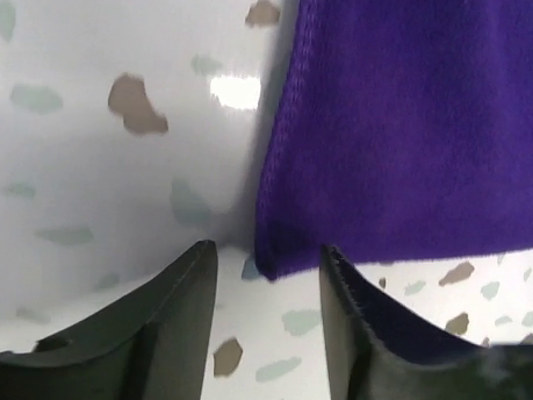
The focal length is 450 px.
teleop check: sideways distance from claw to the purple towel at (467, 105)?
Right by 72 millimeters
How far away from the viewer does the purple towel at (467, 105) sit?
161 millimeters
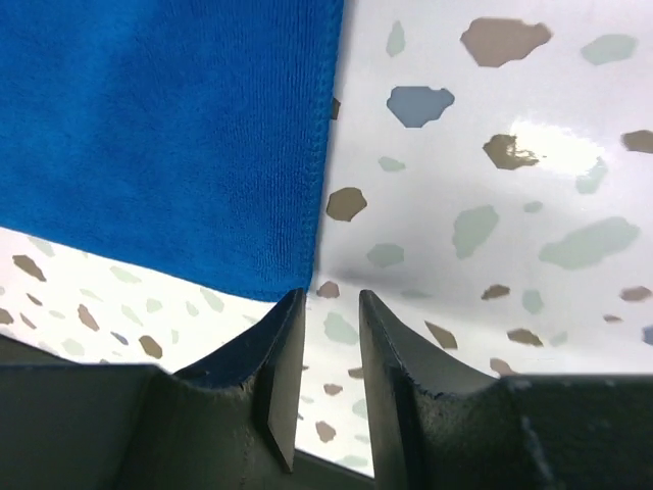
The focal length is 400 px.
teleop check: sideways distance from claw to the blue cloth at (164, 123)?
Left by 58 millimeters
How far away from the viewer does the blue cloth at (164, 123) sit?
139 millimeters
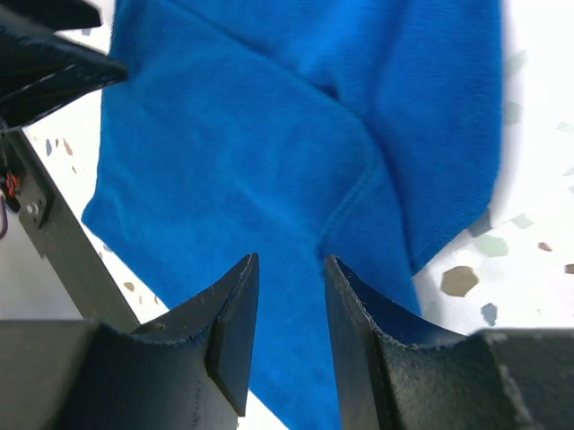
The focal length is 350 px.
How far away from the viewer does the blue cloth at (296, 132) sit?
189 millimeters
